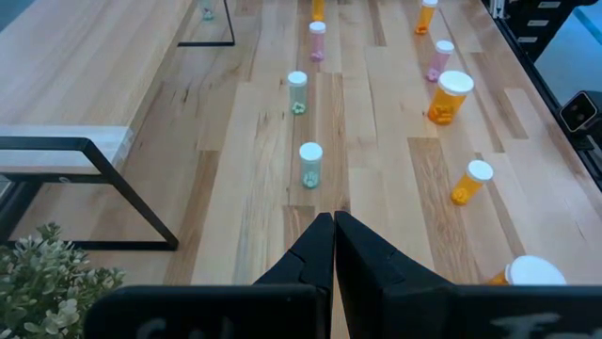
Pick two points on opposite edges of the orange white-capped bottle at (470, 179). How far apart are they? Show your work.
Physical size ≈ 6.2 cm
Opposite edges: (451, 199), (487, 163)
Size in the image = √((487 − 451)² + (199 − 163)²) = 51 px
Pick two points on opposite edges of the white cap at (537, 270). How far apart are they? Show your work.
Physical size ≈ 4.4 cm
Opposite edges: (505, 270), (558, 270)
Size in the image = 558 − 505 = 53 px
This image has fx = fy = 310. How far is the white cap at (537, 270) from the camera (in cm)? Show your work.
Distance = focal length × physical size / size in the image = 310 × 4.4 / 53 = 25.7 cm
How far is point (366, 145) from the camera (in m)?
0.433
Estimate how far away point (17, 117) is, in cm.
26.2
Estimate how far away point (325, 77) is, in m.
0.519
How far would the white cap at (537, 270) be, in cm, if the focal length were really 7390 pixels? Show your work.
Distance = focal length × physical size / size in the image = 7390 × 4.4 / 53 = 613.5 cm
